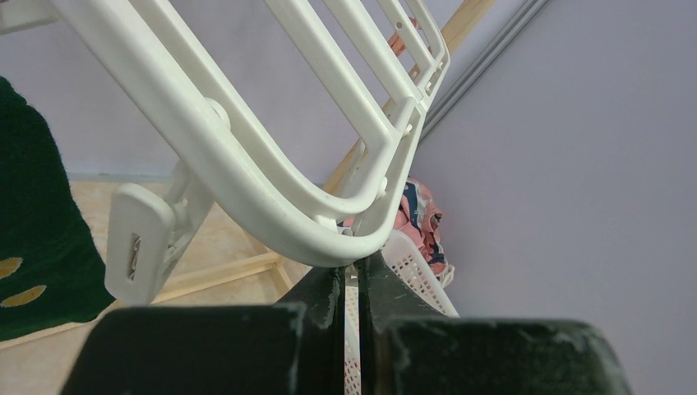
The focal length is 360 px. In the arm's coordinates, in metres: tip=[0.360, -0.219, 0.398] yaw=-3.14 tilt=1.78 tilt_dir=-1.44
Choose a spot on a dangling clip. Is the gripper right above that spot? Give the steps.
Dangling clip: pixel (144, 239)
Spot straight below the gripper: (354, 243)
Error right in the picture ≈ -0.070 m
Error up in the picture ≈ -0.028 m
Picture right, in the arm's axes = (cos(yaw), sin(yaw)) = (cos(-3.14), sin(-3.14)) = (-1.000, -0.002)
Picture up, in the arm's axes = (-sin(yaw), cos(yaw)) = (0.002, -1.000)
Move = error right × picture right + error up × picture up = -0.070 × (-1.000, -0.002) + (-0.028) × (0.002, -1.000) = (0.070, 0.028) m
Goal = tip + move = (0.360, -0.219) + (0.070, 0.028) = (0.430, -0.191) m
Distance to move = √(0.070² + 0.028²) = 0.075 m
Lined up (within 0.02 m)? 0.075 ≥ 0.02, so no
